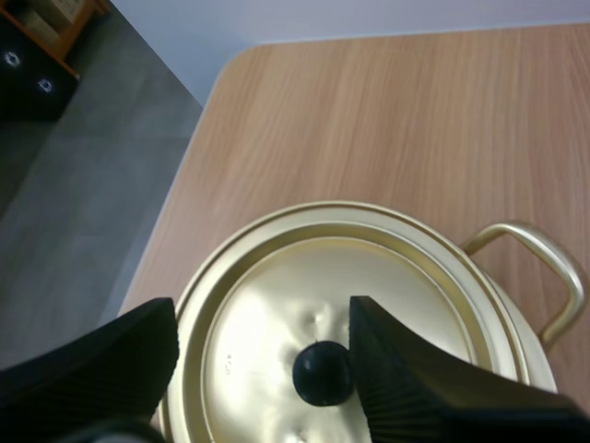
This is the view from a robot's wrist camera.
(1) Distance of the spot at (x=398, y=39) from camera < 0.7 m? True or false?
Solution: true
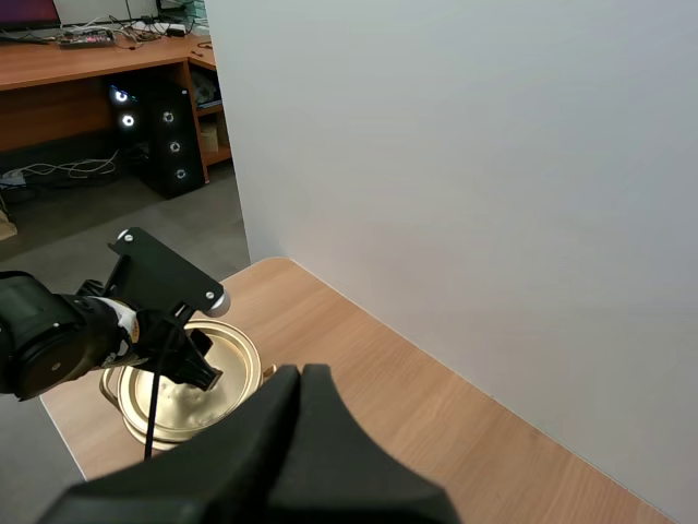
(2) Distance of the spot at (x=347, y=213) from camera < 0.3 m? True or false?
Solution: false
